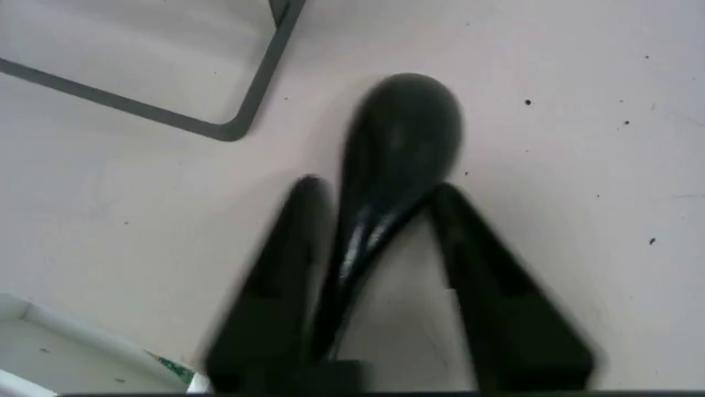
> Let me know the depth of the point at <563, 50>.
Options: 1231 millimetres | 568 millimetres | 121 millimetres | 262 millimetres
121 millimetres
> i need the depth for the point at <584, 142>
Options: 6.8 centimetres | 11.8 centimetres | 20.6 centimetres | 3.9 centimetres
11.8 centimetres
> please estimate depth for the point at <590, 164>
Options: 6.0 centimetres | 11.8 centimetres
11.8 centimetres
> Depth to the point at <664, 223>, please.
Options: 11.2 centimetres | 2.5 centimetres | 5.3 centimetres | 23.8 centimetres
11.2 centimetres
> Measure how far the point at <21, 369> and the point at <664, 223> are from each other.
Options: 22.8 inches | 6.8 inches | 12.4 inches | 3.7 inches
22.8 inches
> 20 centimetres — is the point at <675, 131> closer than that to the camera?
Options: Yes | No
Yes
